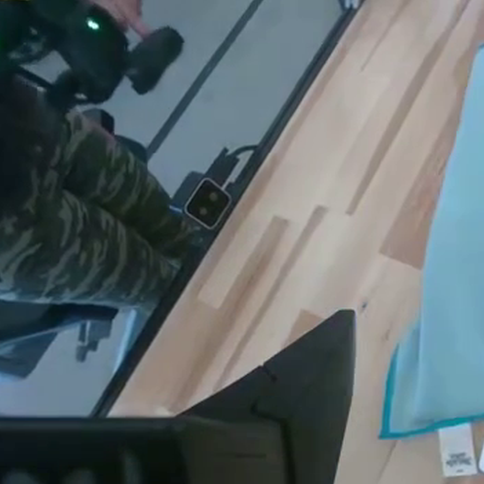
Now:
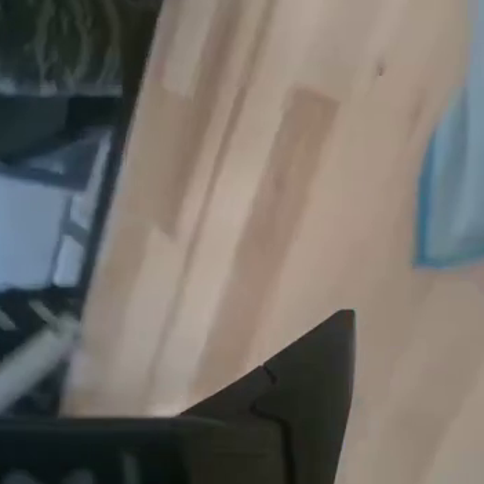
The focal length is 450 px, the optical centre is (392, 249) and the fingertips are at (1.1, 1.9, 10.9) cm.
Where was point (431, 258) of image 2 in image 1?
[392, 433]
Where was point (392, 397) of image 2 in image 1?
out of view
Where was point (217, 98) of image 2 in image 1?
[242, 312]
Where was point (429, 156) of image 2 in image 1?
[393, 359]
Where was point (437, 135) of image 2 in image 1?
[400, 346]
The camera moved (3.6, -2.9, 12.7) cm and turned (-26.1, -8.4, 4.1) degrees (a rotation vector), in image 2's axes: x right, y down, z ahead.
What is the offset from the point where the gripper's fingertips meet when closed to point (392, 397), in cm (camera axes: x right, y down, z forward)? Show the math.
Match in image 1: out of view, so can't triangulate
Estimated depth ~ 25.3 cm
Right of the camera = (x - centre x) * depth / focal length = (392 - 392) * 25.3 / 450 = 0.0 cm
Down from the camera = (y - centre y) * depth / focal length = (397 - 249) * 25.3 / 450 = 8.3 cm
Offset = (right, down, depth) - fingertips = (0.0, 8.3, 25.3) - (1.1, 1.9, 10.9) = (-1.1, 6.4, 14.4) cm
Between the fingers? no
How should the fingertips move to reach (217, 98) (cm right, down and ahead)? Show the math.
Match in image 1: (242, 312)
Lens distortion: small
Corrected for the turn = (242, 312) rotated by (26.1, 8.4, -4.1) degrees = (307, 112)
Shift in x = 307 - 217 = 90 px
Pixels from centre = 307 - 392 = -85 px
Depth = (focal length * move right - pixels from centre * move ahead) / shift = (450 * 3.6 - (-85) * 12.7) / 90 = (1620 - (-1079.5)) / 90 = 2699.5 / 90 = 30.0 cm
Right of the camera ~ -11.8 cm
Down from the camera ~ -10.2 cm
Offset = (right, down, depth) - fingertips = (-11.8, -10.2, 30.0) - (1.1, 1.9, 10.9) = (-12.9, -12.1, 19.1) cm
Between the fingers? no
